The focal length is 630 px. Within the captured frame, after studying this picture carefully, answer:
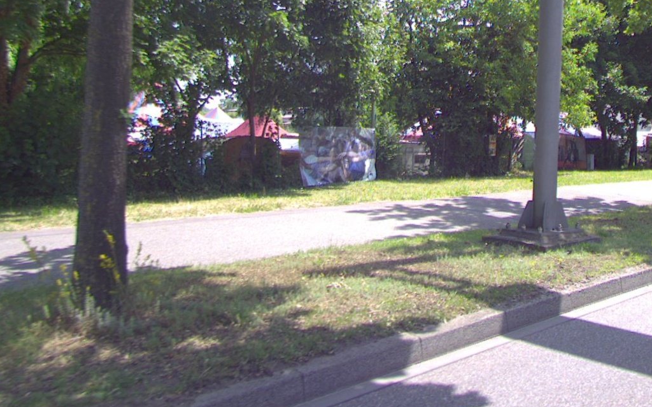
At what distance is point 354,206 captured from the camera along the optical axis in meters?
11.3

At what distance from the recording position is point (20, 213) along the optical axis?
34.7 ft

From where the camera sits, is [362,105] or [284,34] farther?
[362,105]

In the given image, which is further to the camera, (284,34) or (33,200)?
(284,34)

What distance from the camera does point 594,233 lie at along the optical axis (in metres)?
9.45

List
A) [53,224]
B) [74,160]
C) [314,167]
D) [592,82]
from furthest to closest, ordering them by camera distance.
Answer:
1. [592,82]
2. [314,167]
3. [74,160]
4. [53,224]

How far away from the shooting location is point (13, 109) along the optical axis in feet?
40.6

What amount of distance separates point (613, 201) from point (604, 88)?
18512 millimetres

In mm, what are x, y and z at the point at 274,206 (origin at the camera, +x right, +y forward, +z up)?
(-851, 10856, -50)

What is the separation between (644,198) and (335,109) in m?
9.21

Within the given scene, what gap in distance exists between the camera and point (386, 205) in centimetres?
1151

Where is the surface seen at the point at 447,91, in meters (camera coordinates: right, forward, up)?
(4.64, 23.53, 4.11)

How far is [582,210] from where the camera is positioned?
11354 millimetres

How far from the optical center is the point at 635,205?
12.3 m

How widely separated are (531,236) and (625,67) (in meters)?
27.2

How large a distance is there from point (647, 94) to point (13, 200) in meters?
27.0

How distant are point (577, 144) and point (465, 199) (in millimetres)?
23308

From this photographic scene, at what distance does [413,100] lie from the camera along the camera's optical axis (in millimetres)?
23369

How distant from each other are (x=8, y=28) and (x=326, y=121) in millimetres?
8997

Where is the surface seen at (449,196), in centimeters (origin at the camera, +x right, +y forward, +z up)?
(260, 1308, 12)

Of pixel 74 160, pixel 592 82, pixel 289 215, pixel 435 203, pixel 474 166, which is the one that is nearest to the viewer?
pixel 289 215

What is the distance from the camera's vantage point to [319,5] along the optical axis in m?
16.4

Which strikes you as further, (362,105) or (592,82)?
(592,82)
